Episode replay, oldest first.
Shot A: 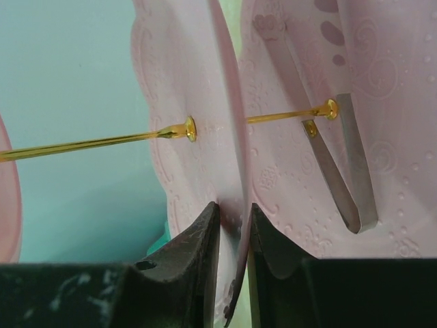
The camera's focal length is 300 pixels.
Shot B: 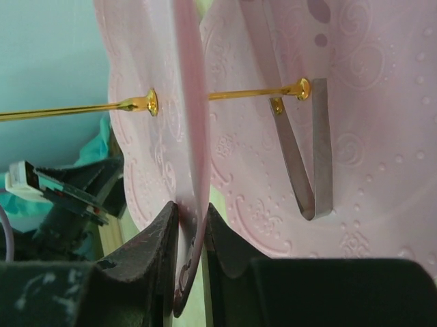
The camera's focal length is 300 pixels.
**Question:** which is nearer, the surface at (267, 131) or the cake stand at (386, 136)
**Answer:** cake stand at (386, 136)

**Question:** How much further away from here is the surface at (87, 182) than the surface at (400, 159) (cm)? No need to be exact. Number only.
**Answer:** 22

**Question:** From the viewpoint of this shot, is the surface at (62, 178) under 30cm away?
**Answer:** no

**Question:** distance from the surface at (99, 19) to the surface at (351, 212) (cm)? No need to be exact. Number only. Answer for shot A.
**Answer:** 38

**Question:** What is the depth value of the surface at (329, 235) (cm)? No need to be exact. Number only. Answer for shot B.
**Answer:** 20

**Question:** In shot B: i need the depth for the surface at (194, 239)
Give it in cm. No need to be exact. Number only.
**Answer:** 12

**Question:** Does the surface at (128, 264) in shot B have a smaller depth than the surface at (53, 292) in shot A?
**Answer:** no

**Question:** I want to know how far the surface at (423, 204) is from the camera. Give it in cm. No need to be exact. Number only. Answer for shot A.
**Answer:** 15

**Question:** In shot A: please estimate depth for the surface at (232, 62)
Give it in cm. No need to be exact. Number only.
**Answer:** 12

